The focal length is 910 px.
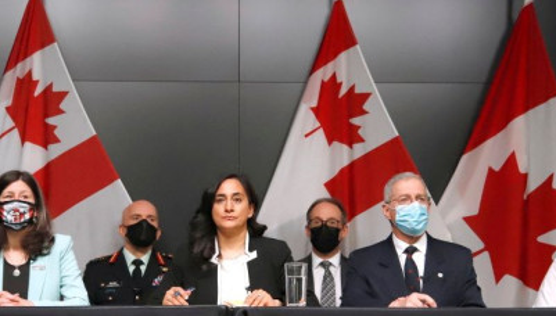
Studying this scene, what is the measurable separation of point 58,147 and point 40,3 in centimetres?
73

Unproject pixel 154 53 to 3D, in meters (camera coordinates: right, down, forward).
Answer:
(-0.62, -0.52, 4.55)

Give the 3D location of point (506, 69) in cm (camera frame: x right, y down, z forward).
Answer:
(109, -42, 449)

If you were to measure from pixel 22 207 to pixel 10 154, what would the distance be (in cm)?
131

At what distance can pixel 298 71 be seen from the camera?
460 centimetres

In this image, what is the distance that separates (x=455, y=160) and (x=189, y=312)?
282 centimetres

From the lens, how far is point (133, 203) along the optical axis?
398 cm

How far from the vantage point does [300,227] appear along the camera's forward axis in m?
4.23

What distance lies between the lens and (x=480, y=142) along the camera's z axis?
14.4 feet

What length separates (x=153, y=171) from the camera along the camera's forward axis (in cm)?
447

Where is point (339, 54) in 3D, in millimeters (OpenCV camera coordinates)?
(290, -495, 4441)

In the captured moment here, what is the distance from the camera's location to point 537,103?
14.4ft

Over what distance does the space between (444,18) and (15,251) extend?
263 centimetres

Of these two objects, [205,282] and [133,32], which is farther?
[133,32]

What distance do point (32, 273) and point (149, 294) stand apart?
32.5 inches

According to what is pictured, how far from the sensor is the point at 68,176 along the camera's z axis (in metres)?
4.16

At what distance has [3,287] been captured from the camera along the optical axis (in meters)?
2.89

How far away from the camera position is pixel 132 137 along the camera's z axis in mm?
4492

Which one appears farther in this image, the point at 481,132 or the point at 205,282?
the point at 481,132

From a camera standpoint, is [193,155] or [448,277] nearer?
[448,277]

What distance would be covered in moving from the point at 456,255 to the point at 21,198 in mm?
1450
